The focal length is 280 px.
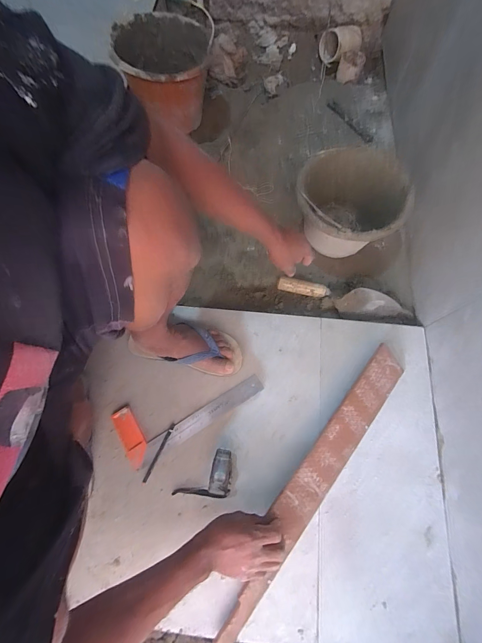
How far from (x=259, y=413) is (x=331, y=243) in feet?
1.442

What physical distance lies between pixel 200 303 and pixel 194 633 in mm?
627

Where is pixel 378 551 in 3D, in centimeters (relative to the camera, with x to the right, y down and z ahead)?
(25.2, 42.3, 51.5)

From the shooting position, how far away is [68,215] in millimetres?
181

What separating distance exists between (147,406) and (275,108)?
1.038m

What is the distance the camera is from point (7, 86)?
132 millimetres

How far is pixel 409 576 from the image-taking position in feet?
1.636

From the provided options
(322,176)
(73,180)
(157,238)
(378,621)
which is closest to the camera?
(73,180)

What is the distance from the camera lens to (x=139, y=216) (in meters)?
0.207

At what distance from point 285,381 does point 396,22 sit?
1.352m

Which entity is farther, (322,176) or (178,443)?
(322,176)

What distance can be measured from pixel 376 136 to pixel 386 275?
52.0 cm

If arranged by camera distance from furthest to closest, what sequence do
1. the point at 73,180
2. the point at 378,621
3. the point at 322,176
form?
the point at 322,176, the point at 378,621, the point at 73,180

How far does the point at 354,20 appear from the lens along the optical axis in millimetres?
1079

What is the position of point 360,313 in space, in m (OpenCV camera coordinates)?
(0.291, -0.019, 0.692)

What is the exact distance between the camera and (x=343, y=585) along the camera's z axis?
500 millimetres

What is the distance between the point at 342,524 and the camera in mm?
527

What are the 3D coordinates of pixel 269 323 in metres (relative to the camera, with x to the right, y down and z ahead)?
(0.067, 0.006, 0.663)

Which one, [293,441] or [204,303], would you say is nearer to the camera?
[293,441]

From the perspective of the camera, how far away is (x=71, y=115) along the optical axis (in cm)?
16.2

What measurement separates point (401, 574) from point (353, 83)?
57.88 inches

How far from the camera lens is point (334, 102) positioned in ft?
3.284
